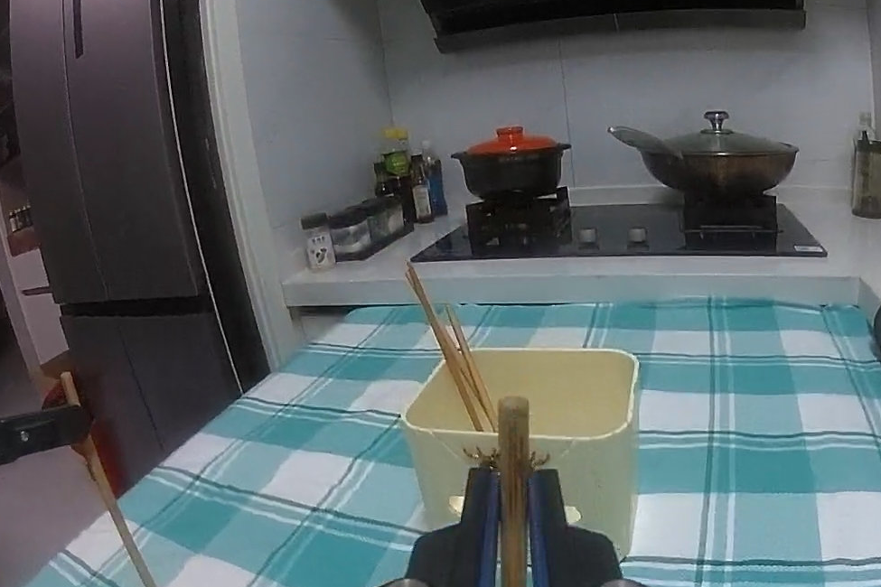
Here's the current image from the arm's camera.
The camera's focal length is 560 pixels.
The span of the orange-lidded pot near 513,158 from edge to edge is 20 centimeters.
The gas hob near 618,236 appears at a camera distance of 102 centimeters.
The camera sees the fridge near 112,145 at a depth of 97 centimeters.
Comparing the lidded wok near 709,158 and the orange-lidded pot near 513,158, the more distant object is the orange-lidded pot.
